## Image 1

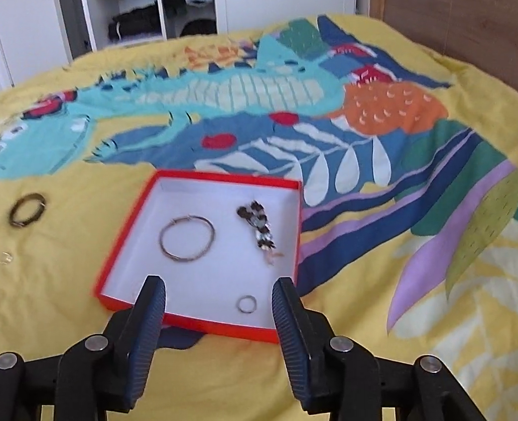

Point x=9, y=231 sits 38.1 cm from the camera.
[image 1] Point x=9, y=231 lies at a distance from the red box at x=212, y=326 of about 37.9 cm.
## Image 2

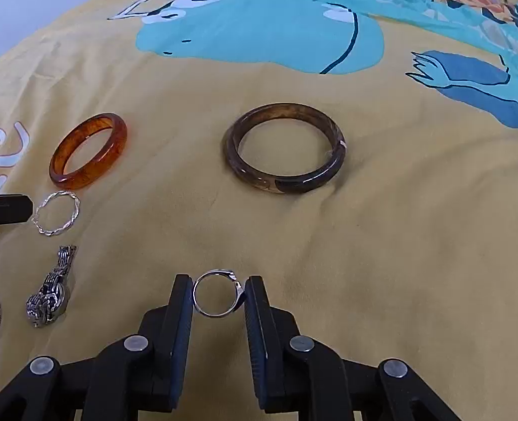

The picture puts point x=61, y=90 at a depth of 27.6 cm.
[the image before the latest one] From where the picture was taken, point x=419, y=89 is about 50.3 cm away.
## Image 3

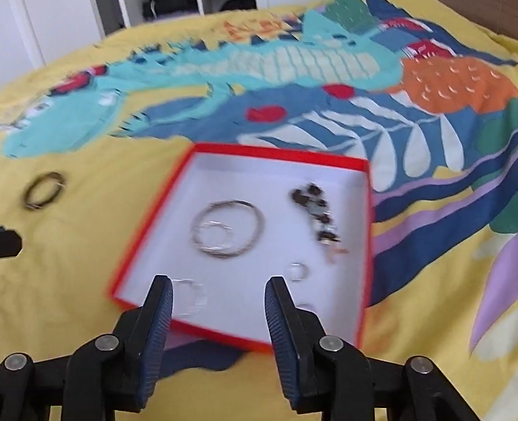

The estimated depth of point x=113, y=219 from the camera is 33.1 cm.
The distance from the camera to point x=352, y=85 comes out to 50.6 cm.
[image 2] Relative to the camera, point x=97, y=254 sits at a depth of 16.0 cm.
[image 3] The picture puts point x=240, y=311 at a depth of 25.4 cm.
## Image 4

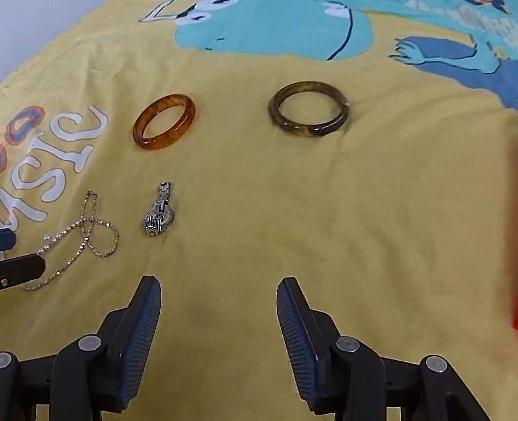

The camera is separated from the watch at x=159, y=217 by 24.3 cm.
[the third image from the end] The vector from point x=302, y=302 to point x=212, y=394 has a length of 5.8 cm.
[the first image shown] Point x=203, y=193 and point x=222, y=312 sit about 18.3 cm from each other.
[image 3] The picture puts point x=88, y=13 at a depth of 138.5 cm.
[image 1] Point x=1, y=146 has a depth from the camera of 57.4 cm.
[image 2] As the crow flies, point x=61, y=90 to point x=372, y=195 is 32.7 cm.
